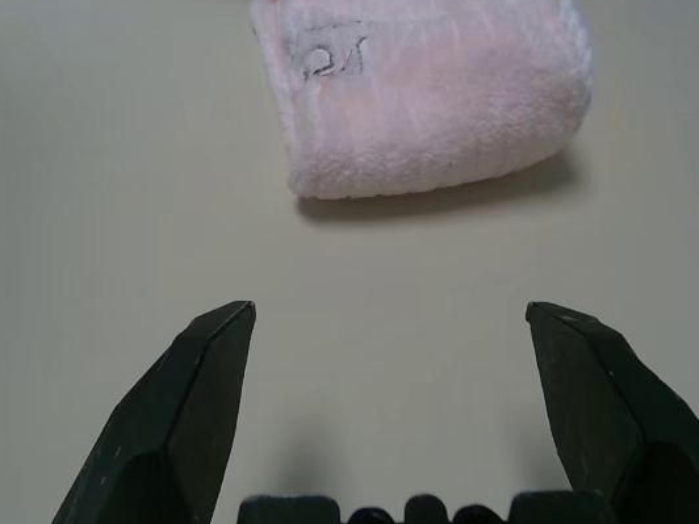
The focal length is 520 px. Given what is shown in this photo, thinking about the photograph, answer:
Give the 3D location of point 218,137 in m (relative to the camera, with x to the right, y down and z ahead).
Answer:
(-0.058, -0.055, 0.230)

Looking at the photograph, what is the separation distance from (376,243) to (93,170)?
11.9 cm

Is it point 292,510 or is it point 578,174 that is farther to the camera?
point 578,174

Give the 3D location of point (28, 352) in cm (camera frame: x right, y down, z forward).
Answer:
(-10.1, 2.9, 15.8)

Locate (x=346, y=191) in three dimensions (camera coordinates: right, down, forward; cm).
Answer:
(-0.1, -2.9, 21.2)

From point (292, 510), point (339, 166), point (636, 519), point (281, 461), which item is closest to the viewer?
point (292, 510)

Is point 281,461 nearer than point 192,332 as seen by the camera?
No

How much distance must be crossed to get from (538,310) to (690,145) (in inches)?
8.44

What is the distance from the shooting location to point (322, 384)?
16.5 centimetres

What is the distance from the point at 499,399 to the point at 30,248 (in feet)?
0.56

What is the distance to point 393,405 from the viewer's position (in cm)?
16.4

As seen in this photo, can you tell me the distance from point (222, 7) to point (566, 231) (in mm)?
225

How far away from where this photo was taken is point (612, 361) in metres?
0.09

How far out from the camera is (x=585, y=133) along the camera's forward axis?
0.871ft

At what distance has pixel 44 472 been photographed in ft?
0.45

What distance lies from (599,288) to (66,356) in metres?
0.19

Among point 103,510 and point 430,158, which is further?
point 430,158

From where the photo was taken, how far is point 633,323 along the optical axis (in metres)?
0.20

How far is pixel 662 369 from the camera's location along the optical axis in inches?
7.29

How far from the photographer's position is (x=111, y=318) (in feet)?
0.55

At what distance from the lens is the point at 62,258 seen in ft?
0.59

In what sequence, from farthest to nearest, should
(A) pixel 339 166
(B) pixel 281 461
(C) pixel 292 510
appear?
(A) pixel 339 166, (B) pixel 281 461, (C) pixel 292 510

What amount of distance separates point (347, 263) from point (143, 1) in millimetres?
209
